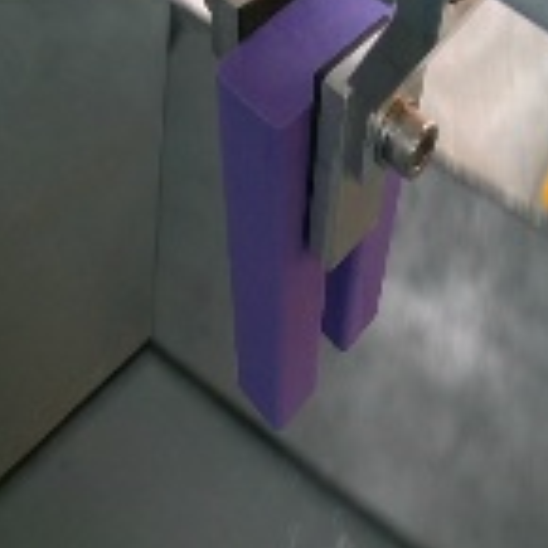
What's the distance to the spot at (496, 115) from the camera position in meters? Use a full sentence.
From the viewpoint of this photo, the spot at (496, 115) is 0.519 m away.
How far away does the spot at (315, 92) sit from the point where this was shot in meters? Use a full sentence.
From where the picture was taken, the spot at (315, 92) is about 0.123 m away.
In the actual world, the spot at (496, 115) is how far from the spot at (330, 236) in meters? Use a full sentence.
The distance separating the spot at (496, 115) and the spot at (330, 236) is roughly 0.435 m.
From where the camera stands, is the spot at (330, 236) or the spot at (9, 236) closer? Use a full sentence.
Between the spot at (330, 236) and the spot at (9, 236), the one more in the foreground is the spot at (330, 236).
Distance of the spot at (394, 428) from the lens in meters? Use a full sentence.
The distance between the lens and the spot at (394, 428) is 0.408 m.
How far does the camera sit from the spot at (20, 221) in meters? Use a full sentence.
From the viewpoint of this photo, the spot at (20, 221) is 0.359 m away.
